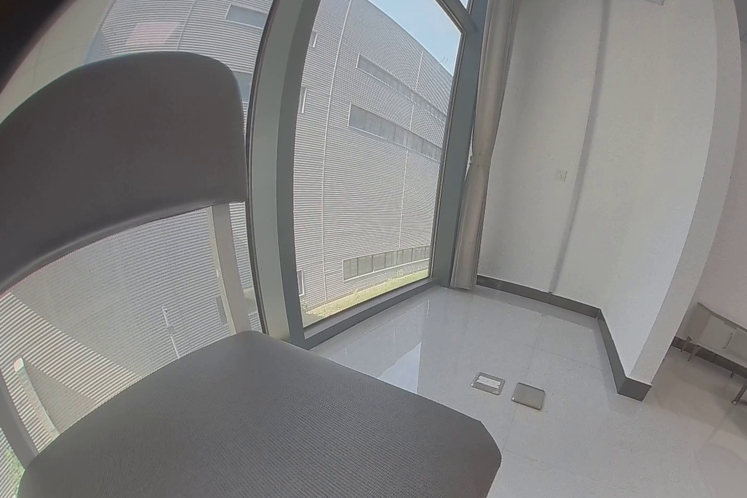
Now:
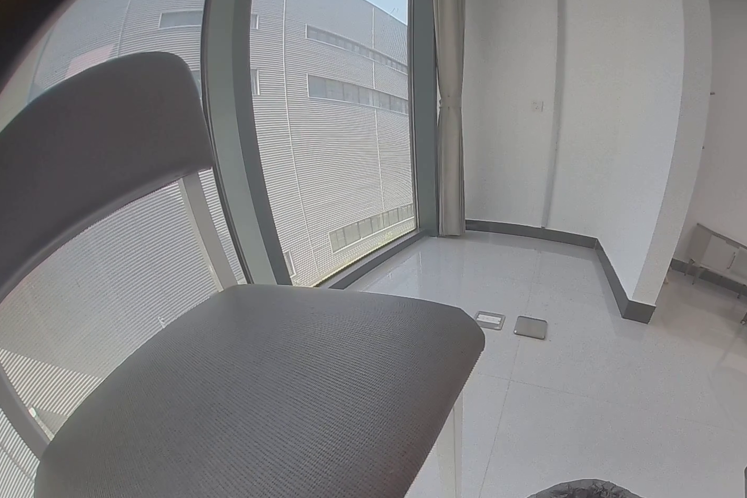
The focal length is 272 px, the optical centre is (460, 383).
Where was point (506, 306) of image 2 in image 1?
[507, 370]
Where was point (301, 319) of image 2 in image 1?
[318, 408]
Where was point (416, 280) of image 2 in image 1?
[421, 329]
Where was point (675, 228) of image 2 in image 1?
[679, 312]
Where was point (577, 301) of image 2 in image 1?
[576, 372]
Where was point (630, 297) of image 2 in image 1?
[628, 374]
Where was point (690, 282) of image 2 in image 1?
[686, 359]
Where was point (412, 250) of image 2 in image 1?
[422, 297]
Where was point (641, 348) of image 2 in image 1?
[634, 427]
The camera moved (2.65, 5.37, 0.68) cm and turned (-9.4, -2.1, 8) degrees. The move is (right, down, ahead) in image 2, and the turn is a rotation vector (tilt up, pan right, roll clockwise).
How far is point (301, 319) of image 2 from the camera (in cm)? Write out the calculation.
In image 1: (318, 408)
Lens distortion: too large to triangulate
Estimated depth ≈ 20.1 cm
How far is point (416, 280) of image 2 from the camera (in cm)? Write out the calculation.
In image 1: (421, 329)
Lens distortion: small
Without the rotation = (421, 329) rotated by (9.4, 2.1, -8) degrees = (419, 287)
Parallax in y = 287 - 280 = 7 px, too small to triangulate
Estimated depth ≈ 133.0 cm
